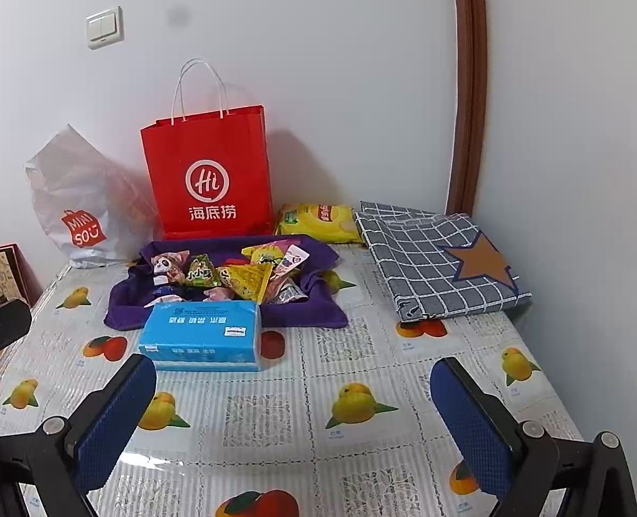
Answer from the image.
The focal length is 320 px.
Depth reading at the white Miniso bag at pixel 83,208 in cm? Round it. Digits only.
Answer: 50
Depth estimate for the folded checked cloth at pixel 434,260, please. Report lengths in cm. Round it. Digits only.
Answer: 59
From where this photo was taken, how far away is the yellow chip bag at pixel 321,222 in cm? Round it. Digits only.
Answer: 67
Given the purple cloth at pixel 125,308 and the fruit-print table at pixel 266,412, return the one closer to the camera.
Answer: fruit-print table
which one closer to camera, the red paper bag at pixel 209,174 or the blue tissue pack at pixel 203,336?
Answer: blue tissue pack
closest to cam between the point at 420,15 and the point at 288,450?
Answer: point at 288,450
